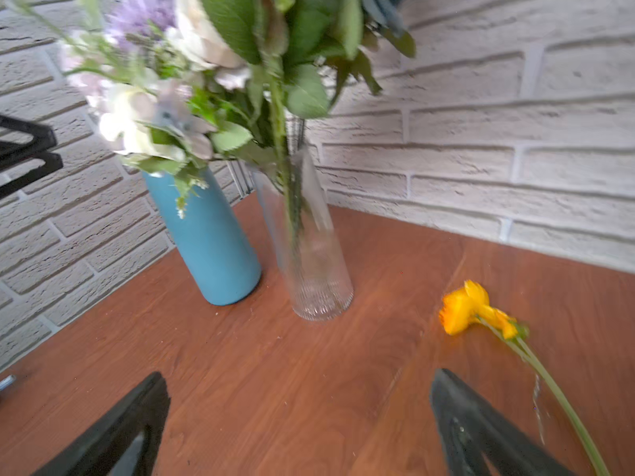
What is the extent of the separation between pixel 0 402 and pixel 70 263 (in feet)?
0.75

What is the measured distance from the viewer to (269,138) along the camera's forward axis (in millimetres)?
219

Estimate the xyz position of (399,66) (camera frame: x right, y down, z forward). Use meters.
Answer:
(0.100, -0.198, 0.334)

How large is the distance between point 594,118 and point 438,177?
0.15 metres

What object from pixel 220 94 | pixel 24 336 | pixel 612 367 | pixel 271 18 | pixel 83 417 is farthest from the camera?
pixel 24 336

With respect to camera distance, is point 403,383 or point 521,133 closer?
point 403,383

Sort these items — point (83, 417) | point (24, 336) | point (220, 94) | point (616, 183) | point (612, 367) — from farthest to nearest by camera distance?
point (24, 336) → point (83, 417) → point (616, 183) → point (612, 367) → point (220, 94)

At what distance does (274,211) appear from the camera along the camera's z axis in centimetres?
28.3

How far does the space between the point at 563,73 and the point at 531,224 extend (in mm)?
157

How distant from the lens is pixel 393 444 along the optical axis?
0.23 meters

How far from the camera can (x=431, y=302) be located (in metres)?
0.33

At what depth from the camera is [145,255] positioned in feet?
2.04

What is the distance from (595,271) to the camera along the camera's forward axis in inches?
12.12

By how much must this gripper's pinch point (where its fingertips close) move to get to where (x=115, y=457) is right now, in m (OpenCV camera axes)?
(-0.042, -0.001, -0.035)

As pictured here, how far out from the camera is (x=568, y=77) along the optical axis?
10.15 inches

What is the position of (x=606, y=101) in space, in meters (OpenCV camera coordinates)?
(0.256, -0.113, 0.253)

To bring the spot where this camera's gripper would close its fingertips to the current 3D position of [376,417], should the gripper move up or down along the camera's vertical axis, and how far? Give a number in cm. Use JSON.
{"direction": "down", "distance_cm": 10.4}

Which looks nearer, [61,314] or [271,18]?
[271,18]

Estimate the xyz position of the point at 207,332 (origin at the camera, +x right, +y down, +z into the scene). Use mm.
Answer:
(-161, 127, 379)

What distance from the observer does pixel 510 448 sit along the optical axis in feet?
0.22

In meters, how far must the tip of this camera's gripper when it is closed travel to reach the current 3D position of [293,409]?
0.21

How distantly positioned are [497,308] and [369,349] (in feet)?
0.47

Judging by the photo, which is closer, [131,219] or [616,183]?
[616,183]

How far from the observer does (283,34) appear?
0.497 ft

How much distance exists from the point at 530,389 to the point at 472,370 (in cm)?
4.1

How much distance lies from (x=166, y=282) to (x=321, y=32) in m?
0.49

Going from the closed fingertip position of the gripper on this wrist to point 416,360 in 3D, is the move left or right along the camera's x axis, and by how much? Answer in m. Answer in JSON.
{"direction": "right", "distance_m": 0.105}
